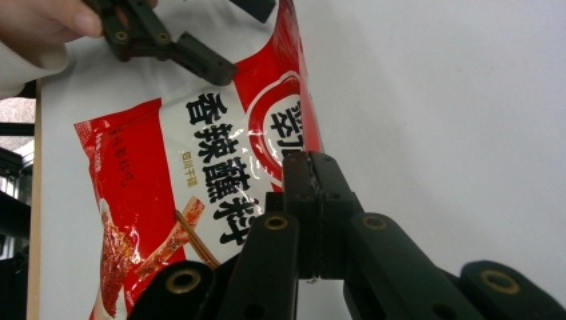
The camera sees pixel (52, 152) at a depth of 23.6 cm.
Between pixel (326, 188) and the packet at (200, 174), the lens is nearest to pixel (326, 188).
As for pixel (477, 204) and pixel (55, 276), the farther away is pixel (55, 276).
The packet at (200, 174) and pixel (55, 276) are 12.1 cm apart.
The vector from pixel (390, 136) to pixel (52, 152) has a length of 26.1 cm.
